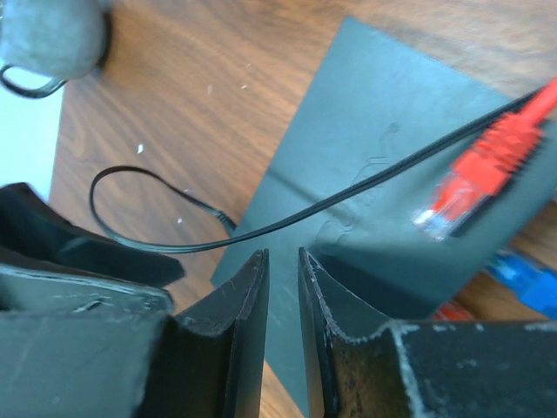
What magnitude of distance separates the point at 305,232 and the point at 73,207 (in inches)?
15.52

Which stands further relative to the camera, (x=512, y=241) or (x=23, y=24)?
(x=23, y=24)

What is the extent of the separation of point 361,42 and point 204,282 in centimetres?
19.2

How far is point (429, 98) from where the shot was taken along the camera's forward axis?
0.119 metres

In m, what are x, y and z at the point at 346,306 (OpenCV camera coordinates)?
(0.015, 0.022, 0.083)

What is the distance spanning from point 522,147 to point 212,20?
0.214m

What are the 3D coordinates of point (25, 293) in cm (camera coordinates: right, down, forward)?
(-12.6, 3.8, 16.4)

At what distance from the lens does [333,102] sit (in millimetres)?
144

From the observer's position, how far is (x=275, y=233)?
0.554 ft

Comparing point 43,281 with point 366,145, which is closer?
point 366,145

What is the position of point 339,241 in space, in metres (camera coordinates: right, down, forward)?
(0.023, 0.012, 0.145)

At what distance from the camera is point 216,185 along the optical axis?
0.240 m

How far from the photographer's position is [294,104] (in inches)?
7.52

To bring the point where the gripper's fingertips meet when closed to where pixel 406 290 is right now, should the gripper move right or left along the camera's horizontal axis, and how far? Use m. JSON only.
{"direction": "right", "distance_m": 0.047}

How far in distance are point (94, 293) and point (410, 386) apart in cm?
17.9

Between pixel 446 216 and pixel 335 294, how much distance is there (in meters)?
0.046

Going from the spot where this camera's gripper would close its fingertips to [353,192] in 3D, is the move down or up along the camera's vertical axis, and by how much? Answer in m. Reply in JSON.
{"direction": "up", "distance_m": 0.027}

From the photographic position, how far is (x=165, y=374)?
0.032m

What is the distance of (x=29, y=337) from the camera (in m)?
0.033

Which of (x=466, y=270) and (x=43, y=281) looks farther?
(x=43, y=281)

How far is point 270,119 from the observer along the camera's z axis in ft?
0.667

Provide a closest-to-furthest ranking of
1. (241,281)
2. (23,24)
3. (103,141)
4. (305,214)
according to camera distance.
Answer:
(241,281) < (305,214) < (23,24) < (103,141)

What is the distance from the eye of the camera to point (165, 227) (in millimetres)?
288

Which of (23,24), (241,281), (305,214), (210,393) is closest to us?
(210,393)

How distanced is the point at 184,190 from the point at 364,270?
0.173 metres

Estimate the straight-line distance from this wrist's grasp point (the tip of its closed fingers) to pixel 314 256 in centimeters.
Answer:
1.5

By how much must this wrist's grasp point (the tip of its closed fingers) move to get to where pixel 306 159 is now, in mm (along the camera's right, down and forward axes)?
(11, -42, 4)
